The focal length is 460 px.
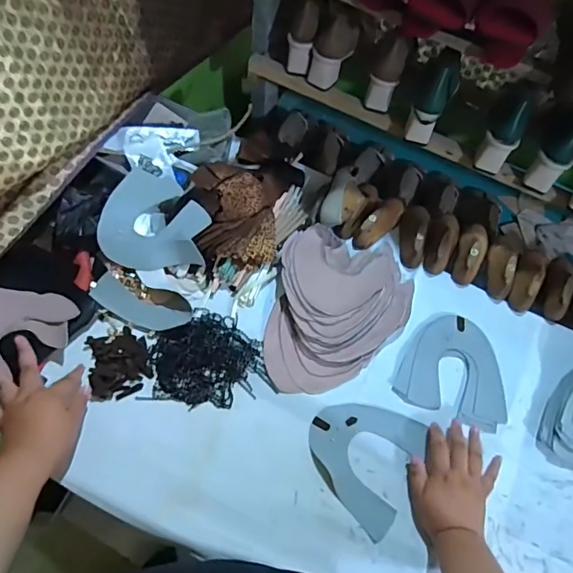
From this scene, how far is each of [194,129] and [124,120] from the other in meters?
0.132

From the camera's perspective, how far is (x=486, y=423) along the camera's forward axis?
0.700 meters

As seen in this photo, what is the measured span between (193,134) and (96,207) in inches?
9.65

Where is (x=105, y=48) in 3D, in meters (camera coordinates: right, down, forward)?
(-0.299, -0.392, 0.755)

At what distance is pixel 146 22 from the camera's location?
0.813 meters

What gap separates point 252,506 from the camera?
635 millimetres

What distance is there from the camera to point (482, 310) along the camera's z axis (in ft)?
2.612

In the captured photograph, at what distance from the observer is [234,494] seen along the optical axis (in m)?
0.642

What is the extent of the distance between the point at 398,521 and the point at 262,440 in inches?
8.50

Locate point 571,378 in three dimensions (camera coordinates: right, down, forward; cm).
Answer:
(43.9, 14.1, 70.5)

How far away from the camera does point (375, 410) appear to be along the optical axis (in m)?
0.704

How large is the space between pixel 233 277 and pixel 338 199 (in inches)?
9.04

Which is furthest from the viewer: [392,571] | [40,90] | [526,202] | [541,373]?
[526,202]

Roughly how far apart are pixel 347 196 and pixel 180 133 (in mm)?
343

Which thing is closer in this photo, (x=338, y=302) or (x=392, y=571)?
(x=392, y=571)

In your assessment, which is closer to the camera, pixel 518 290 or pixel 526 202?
pixel 518 290

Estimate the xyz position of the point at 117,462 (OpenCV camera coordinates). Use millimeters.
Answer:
(-237, 246, 640)

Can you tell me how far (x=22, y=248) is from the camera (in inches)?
29.99

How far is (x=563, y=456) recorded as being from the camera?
682mm

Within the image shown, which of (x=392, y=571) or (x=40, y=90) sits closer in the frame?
(x=392, y=571)

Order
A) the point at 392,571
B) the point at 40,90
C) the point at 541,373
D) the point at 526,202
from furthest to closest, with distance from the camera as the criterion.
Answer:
1. the point at 526,202
2. the point at 541,373
3. the point at 40,90
4. the point at 392,571

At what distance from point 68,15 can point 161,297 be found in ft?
1.427

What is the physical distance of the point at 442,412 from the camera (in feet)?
2.311
